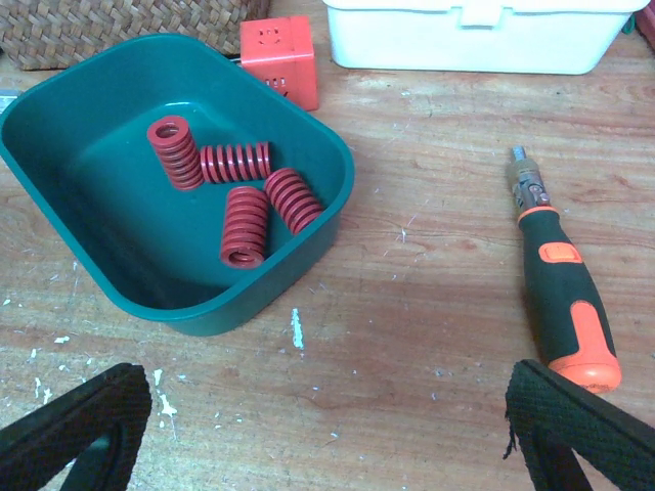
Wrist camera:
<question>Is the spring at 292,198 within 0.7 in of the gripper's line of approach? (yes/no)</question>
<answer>no</answer>
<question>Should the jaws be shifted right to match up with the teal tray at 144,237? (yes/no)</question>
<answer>no</answer>
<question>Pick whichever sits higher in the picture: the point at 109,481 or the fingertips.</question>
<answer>the fingertips</answer>
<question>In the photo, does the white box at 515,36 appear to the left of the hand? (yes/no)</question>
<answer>no</answer>
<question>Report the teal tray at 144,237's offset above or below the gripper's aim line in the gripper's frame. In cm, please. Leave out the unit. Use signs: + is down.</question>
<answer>5.7</answer>
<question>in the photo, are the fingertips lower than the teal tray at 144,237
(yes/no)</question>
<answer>yes</answer>
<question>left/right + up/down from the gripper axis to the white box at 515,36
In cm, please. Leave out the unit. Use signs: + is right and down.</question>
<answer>16.0, -7.9</answer>
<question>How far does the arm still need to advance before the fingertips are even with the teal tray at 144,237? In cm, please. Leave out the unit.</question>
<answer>19.2</answer>
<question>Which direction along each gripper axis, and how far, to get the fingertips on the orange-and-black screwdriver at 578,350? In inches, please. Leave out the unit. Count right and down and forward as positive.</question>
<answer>5.2, 2.8, 3.7</answer>
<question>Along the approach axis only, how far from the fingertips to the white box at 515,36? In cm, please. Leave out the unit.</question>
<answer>32.1</answer>
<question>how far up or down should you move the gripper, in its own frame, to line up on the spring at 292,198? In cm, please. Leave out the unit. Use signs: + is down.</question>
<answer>2.3</answer>
